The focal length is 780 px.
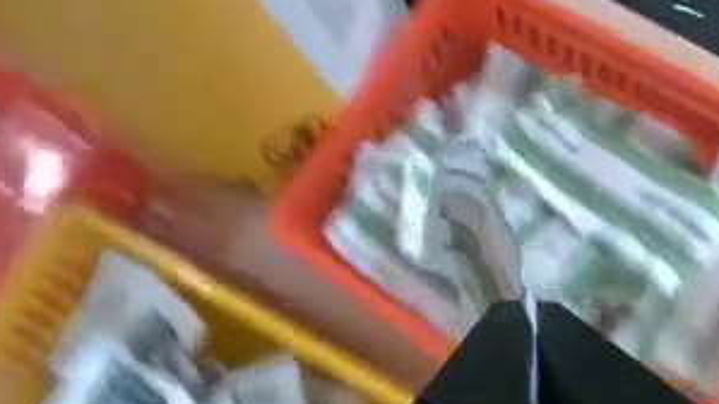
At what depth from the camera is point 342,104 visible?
257 mm

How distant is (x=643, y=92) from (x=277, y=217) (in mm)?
123

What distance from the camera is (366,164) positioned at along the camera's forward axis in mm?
267

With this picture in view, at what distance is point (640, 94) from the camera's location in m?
0.241

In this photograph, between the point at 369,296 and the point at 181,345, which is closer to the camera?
the point at 369,296

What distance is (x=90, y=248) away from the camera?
0.952 feet

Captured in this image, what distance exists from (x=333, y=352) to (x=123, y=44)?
0.104 m

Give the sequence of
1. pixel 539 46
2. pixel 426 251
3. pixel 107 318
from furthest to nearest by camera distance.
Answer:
pixel 107 318 > pixel 539 46 > pixel 426 251

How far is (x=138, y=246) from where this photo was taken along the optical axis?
0.875ft

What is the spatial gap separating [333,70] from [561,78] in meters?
0.078

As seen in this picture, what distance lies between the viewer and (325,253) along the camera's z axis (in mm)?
250

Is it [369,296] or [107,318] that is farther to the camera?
[107,318]

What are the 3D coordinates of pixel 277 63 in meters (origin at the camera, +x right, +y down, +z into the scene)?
(-0.022, -0.039, 0.222)

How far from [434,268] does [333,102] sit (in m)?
0.062

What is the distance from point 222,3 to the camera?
19.1 centimetres

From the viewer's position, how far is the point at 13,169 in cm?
36.2

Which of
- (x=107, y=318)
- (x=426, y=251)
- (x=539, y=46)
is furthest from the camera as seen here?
(x=107, y=318)

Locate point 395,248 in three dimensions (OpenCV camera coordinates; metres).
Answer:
(0.012, 0.015, 0.250)

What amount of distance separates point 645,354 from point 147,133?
0.162 meters

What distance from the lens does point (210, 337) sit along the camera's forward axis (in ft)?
0.940

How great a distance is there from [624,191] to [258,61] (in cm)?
11.3

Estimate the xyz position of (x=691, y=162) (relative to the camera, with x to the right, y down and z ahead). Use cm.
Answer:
(10.4, -1.2, 23.3)
